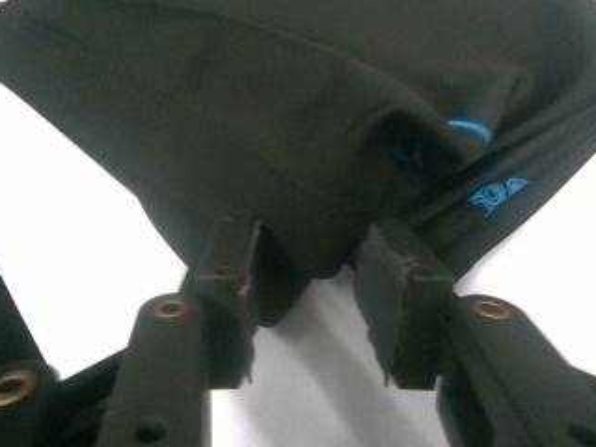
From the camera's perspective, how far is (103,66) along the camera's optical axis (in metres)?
0.155

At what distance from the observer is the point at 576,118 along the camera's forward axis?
12.1 centimetres

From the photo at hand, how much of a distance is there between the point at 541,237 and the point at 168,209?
0.398 ft

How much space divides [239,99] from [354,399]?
0.100 metres

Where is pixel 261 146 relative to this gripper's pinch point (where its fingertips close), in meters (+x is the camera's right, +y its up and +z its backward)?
(-0.011, 0.029, -0.008)

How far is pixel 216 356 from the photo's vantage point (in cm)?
7.2

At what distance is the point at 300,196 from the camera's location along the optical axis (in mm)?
109

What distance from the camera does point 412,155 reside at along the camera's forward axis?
0.110 m

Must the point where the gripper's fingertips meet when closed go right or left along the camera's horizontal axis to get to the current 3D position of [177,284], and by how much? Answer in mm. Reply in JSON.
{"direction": "left", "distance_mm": 37}

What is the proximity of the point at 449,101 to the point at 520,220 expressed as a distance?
0.046m

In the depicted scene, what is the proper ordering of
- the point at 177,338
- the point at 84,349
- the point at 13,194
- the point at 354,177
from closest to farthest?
the point at 177,338 → the point at 354,177 → the point at 84,349 → the point at 13,194

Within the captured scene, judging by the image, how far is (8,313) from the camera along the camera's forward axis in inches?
6.13

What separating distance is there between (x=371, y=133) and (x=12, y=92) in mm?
166

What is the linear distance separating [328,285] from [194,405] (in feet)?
0.281

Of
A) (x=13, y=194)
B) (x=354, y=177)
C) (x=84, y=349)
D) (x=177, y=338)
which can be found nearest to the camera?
(x=177, y=338)

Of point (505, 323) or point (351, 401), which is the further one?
point (351, 401)

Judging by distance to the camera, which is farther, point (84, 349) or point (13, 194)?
point (13, 194)

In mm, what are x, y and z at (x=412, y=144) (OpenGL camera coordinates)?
(30, 21, -108)

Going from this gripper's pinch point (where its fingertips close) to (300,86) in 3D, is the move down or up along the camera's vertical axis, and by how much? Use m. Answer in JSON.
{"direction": "up", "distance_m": 0.049}

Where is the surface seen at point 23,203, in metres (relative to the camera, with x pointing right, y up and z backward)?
(-0.108, 0.008, -0.151)

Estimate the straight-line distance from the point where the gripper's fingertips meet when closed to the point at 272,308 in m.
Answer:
0.022

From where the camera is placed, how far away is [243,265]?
77 millimetres

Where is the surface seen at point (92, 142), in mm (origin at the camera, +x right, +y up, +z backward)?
(-83, 33, -156)

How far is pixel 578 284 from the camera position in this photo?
0.128m

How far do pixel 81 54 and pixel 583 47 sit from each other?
0.590 feet

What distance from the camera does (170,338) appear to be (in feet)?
0.195
